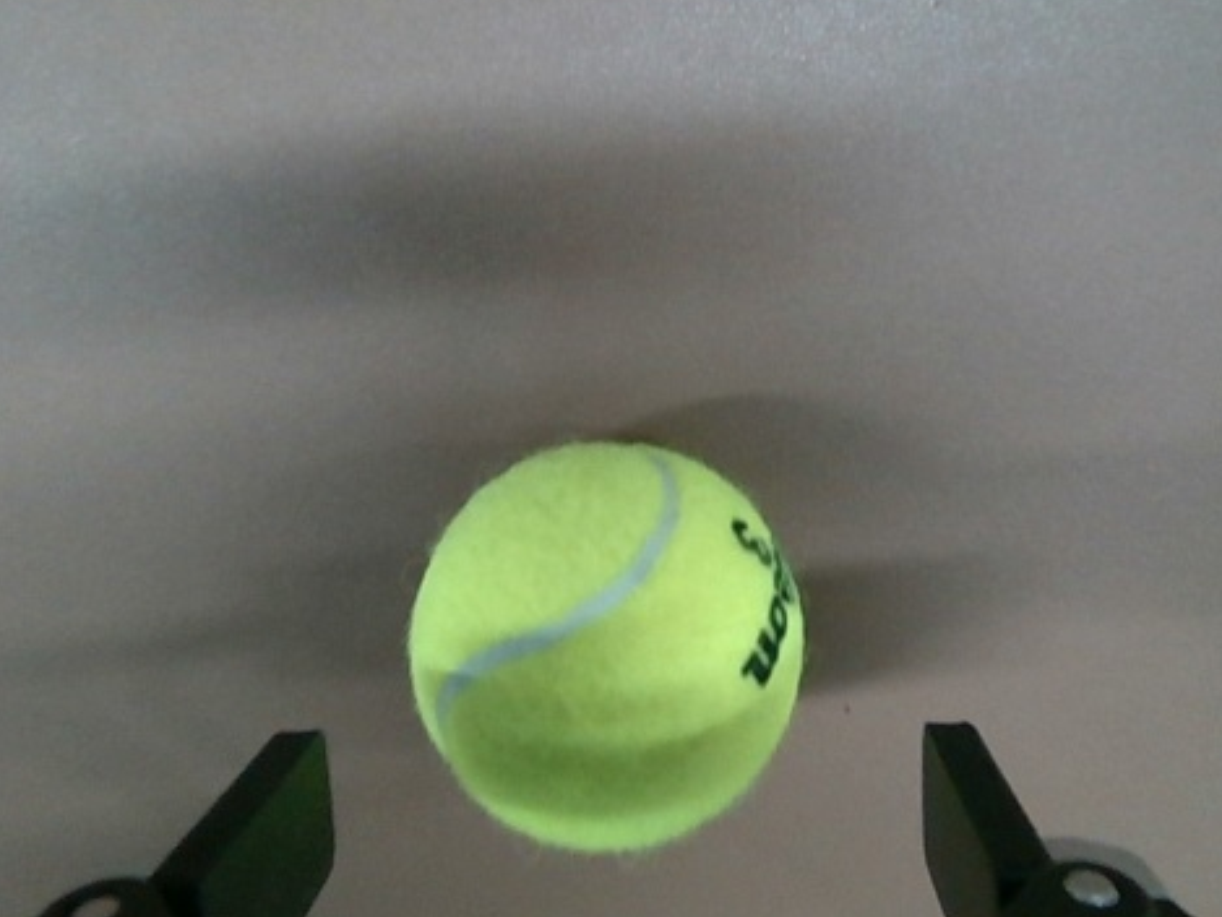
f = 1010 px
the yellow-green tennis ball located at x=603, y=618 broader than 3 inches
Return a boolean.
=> False
